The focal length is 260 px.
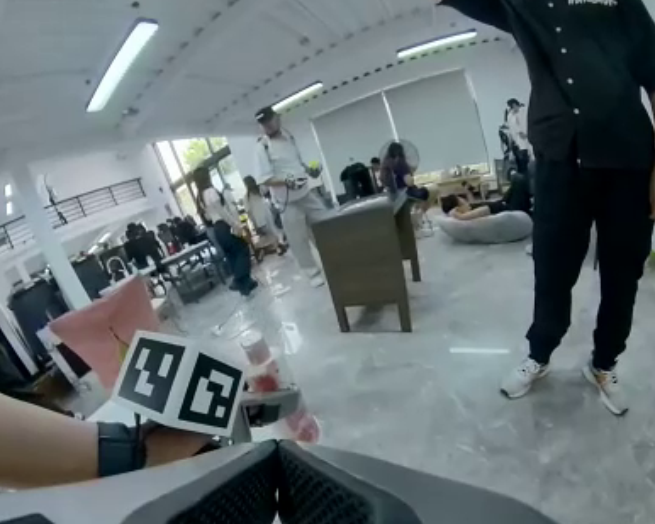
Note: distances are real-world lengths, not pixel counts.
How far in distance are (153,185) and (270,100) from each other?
3972 mm

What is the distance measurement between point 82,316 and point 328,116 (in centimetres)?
513.0

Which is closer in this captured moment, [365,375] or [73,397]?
[365,375]

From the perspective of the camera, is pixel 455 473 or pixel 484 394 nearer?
pixel 455 473

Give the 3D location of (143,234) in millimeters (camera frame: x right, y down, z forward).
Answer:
(-2533, -489, 3077)

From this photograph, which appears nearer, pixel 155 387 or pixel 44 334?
pixel 155 387

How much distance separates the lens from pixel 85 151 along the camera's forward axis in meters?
2.240

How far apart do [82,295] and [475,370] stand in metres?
3.578

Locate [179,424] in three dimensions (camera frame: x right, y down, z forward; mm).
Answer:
(-101, 110, 134)

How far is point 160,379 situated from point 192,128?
4584 millimetres

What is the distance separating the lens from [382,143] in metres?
4.708

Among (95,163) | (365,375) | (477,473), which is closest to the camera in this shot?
(477,473)

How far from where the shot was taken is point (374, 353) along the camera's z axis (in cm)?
137.6

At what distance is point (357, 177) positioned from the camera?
4257 mm

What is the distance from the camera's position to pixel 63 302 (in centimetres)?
205.6

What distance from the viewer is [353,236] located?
139.2cm

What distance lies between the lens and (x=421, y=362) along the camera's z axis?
122.4cm

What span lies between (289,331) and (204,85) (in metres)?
3.241

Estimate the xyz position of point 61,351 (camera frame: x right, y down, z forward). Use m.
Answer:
(-2.503, 0.730, 1.541)

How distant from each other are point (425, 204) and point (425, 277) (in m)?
1.500

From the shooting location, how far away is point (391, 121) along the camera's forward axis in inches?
178.53

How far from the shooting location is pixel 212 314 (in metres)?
2.574

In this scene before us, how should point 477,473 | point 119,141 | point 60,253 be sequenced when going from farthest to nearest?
point 119,141, point 60,253, point 477,473
